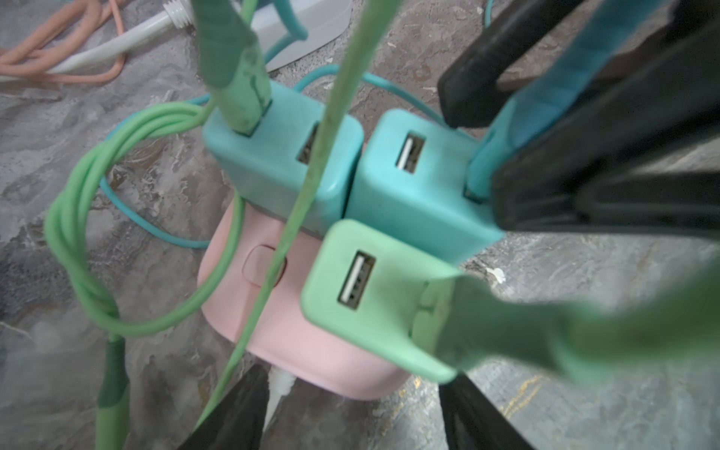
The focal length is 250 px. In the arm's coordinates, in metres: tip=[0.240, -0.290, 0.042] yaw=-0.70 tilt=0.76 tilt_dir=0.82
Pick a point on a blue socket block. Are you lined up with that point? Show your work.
Blue socket block: at (258, 160)
Spot straight below the gripper: (350, 374)
Error right in the image ≈ -0.026 m
Error up in the image ≈ 0.057 m
Image right, in the arm's axes = (cos(yaw), sin(yaw)) = (cos(-0.70), sin(-0.70)) = (0.765, -0.644)
Image up, in the arm's axes = (-sin(yaw), cos(yaw)) = (0.644, 0.765)
Move = error right * image right + error up * image up = -0.026 * (0.765, -0.644) + 0.057 * (0.644, 0.765) = (0.017, 0.060) m
Target = tip + move = (0.240, -0.290) + (0.017, 0.060) = (0.257, -0.230) m
Distance to move = sqrt(0.017^2 + 0.060^2) = 0.062 m
Lined up (within 0.02 m)? 0.062 >= 0.02, so no
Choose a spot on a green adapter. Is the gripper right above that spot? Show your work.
Green adapter: at (371, 274)
Spot straight below the gripper: (350, 374)
Error right in the image ≈ 0.003 m
Error up in the image ≈ 0.030 m
Image right, in the arm's axes = (cos(yaw), sin(yaw)) = (cos(-0.70), sin(-0.70)) = (0.765, -0.644)
Image up, in the arm's axes = (-sin(yaw), cos(yaw)) = (0.644, 0.765)
Move = error right * image right + error up * image up = 0.003 * (0.765, -0.644) + 0.030 * (0.644, 0.765) = (0.022, 0.021) m
Target = tip + move = (0.240, -0.290) + (0.022, 0.021) = (0.262, -0.269) m
Distance to move = sqrt(0.022^2 + 0.021^2) = 0.030 m
Lined up (within 0.02 m)? 0.030 >= 0.02, so no
